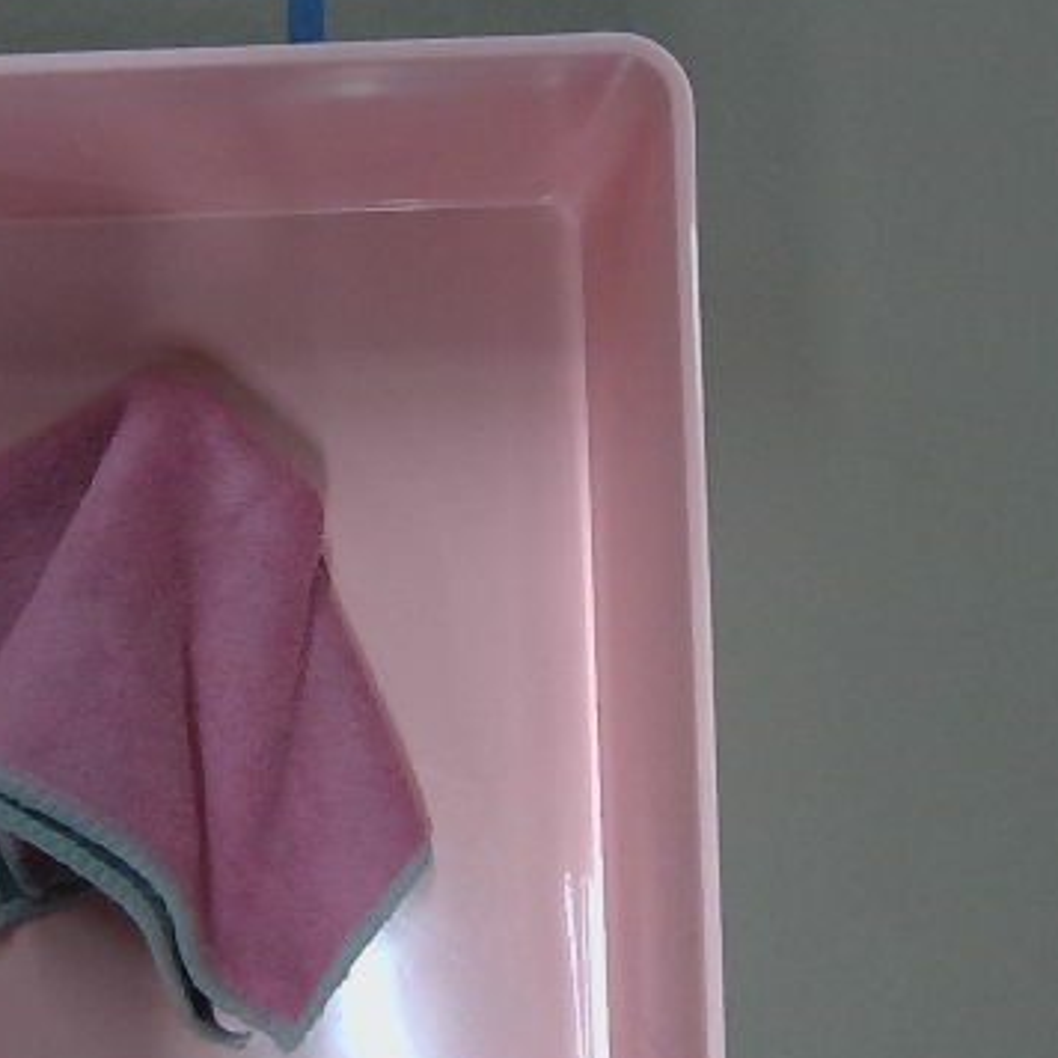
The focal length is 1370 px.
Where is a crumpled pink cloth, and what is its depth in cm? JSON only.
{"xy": [153, 679], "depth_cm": 32.7}
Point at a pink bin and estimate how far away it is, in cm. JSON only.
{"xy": [679, 566], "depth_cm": 28.6}
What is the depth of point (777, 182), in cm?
37.6
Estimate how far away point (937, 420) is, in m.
0.38
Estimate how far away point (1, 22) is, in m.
0.37
